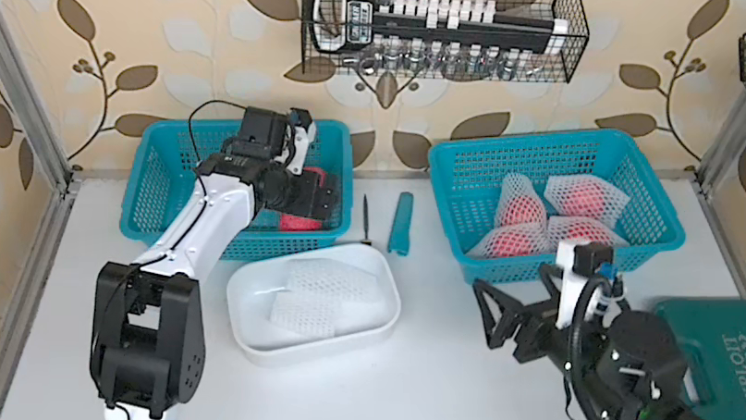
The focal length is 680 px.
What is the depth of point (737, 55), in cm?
89.0
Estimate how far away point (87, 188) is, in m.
1.234
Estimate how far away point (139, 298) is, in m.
0.654
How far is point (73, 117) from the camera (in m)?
1.171
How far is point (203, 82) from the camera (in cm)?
111.1
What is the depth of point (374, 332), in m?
0.964
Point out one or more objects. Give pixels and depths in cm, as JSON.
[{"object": "black white tool set", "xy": [346, 14], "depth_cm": 85.1}, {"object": "teal knife sheath", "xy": [397, 241], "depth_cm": 114.0}]
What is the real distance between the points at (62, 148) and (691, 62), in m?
1.085
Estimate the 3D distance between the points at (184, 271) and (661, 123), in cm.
92.2
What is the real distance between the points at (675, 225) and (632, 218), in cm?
9.4
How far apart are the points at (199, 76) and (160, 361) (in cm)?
61.5
